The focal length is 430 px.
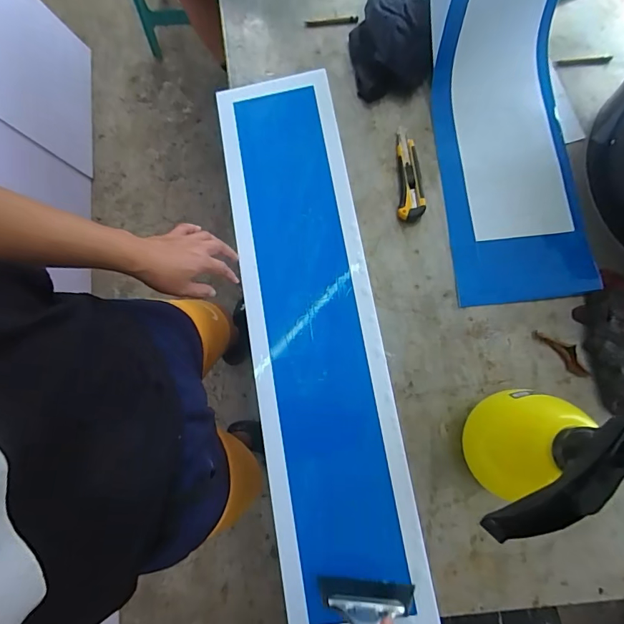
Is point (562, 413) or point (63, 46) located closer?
point (562, 413)

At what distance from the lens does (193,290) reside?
59.5 centimetres

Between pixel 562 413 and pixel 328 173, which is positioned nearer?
pixel 562 413

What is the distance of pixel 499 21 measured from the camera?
0.714 m

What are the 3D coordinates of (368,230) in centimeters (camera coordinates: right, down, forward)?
(9.0, -13.0, 69.9)

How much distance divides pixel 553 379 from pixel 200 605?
1200mm

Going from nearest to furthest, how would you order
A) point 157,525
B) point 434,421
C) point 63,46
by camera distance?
point 157,525
point 434,421
point 63,46

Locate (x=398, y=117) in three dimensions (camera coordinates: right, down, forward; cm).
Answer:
(14.8, -33.2, 75.0)

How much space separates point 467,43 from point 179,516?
0.822 metres

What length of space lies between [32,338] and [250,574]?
3.906 feet

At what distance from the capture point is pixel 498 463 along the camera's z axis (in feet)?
1.625

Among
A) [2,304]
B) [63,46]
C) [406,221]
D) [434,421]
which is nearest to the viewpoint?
[2,304]

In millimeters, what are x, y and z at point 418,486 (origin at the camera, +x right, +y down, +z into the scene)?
(152, 250, 598)

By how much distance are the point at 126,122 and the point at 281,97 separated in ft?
3.768

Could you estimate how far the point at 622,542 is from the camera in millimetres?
554

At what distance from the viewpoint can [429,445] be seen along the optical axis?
60.9 centimetres

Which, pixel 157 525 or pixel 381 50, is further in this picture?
pixel 381 50

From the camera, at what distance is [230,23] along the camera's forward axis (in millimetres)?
826

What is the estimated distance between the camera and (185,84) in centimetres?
167.5

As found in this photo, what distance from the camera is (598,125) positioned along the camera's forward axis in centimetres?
70.9

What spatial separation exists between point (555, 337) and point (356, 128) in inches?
18.48

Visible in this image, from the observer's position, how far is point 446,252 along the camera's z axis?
679mm

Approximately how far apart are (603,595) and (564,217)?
0.529 m
